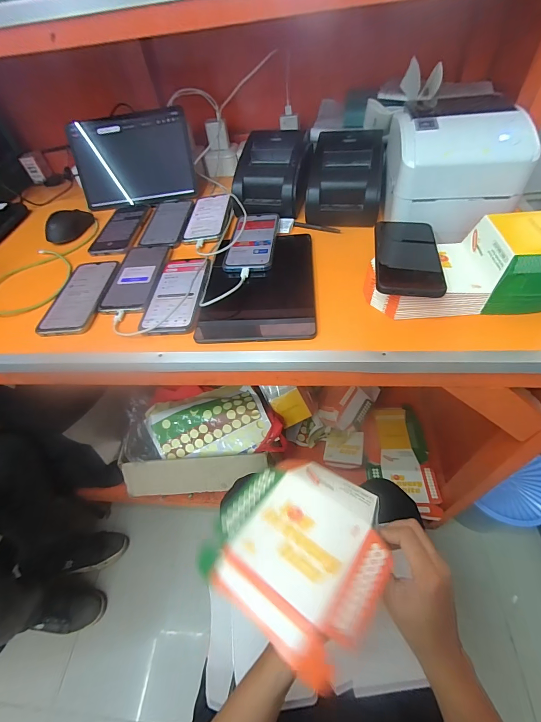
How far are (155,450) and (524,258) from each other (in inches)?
34.72

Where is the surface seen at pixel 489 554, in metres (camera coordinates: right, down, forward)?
(0.643, 0.567, 0.956)

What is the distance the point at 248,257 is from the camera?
53.0 centimetres

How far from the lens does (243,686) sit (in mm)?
304

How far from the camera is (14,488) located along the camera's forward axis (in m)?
0.822

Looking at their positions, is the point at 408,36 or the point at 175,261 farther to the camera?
the point at 408,36

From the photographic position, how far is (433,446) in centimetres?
101.0

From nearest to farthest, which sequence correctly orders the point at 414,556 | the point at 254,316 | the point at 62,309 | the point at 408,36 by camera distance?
1. the point at 414,556
2. the point at 254,316
3. the point at 62,309
4. the point at 408,36

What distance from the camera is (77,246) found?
2.173 feet

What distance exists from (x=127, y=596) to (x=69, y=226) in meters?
1.048

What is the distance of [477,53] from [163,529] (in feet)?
4.732

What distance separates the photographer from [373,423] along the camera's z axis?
103.6 cm

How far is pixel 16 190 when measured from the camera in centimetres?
80.8

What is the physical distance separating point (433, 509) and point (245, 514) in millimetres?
702

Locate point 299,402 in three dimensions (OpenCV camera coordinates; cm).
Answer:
(8.1, 11.5, 90.0)

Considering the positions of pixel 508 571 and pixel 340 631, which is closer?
pixel 340 631

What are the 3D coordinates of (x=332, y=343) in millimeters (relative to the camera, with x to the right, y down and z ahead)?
(81, -23, 422)

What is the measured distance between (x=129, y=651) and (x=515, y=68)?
5.468ft

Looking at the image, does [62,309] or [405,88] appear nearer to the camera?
[62,309]

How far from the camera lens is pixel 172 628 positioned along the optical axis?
0.980 meters

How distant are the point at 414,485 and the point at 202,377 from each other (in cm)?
73.6

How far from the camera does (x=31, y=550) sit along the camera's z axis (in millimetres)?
900

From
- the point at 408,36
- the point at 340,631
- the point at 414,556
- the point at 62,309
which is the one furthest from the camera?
the point at 408,36
